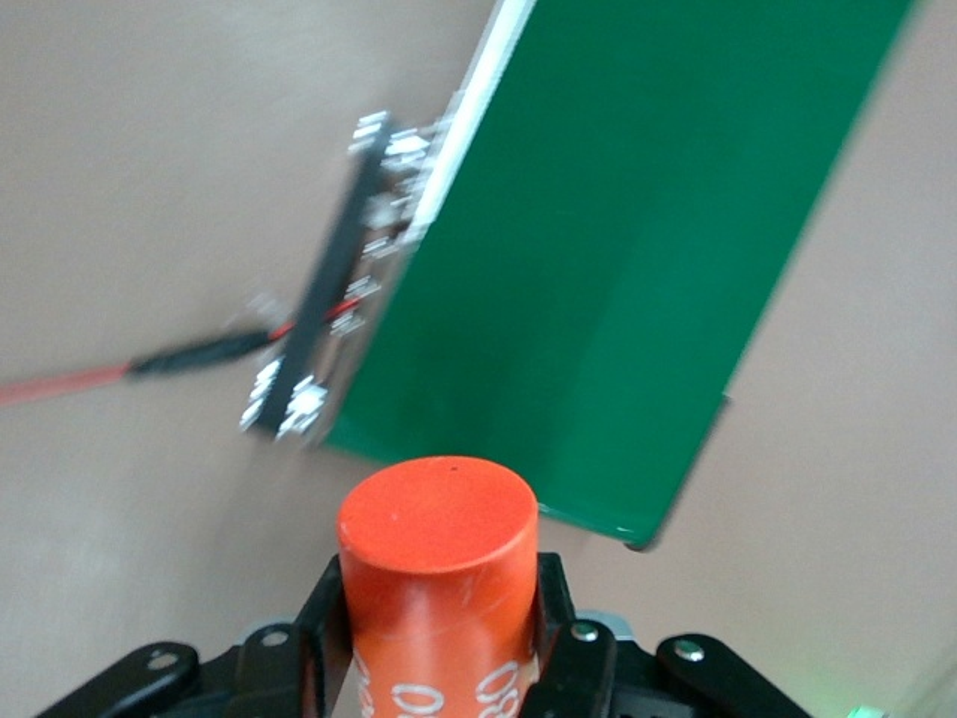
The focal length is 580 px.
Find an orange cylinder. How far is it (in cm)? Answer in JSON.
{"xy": [437, 531], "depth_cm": 12.7}
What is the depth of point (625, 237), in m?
0.22
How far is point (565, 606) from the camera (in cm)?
12.9
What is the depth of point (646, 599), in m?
0.35
